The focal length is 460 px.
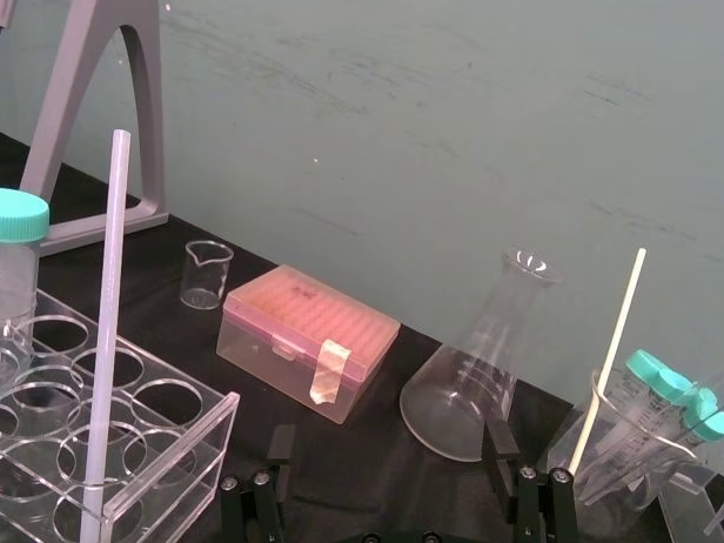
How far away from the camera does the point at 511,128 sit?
2.088 feet

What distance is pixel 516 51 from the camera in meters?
0.606

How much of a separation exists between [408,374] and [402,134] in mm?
407

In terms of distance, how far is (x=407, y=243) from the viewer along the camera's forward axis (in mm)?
737

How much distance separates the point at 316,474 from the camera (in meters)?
0.289

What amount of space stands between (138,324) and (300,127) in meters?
0.475

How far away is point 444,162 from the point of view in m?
0.680

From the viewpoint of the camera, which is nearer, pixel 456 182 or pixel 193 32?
pixel 456 182

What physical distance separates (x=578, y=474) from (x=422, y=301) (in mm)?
461

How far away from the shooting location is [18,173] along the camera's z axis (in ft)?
1.643

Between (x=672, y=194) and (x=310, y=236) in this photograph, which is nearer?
(x=672, y=194)

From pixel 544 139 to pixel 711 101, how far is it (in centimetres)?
19.0

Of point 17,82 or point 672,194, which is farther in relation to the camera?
point 17,82

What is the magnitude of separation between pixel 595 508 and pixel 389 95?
57.1 cm

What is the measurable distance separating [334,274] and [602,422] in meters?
0.549

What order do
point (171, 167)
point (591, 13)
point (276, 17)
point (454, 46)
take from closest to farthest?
1. point (591, 13)
2. point (454, 46)
3. point (276, 17)
4. point (171, 167)

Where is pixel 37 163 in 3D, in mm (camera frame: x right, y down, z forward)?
(-253, -84, 359)

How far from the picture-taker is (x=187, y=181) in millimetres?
844

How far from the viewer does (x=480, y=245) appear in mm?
698

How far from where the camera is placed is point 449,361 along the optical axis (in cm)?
32.9

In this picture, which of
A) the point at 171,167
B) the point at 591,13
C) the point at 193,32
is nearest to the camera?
the point at 591,13

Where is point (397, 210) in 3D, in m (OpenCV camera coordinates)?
(0.056, -0.095, 0.727)

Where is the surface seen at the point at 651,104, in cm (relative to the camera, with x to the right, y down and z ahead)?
(36.2, -20.9, 57.4)
